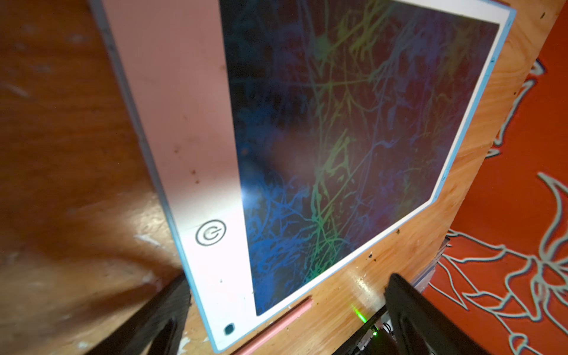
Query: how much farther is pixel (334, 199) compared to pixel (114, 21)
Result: 3.3 inches
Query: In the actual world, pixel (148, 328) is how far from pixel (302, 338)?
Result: 7.2 inches
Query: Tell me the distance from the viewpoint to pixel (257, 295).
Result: 5.0 inches
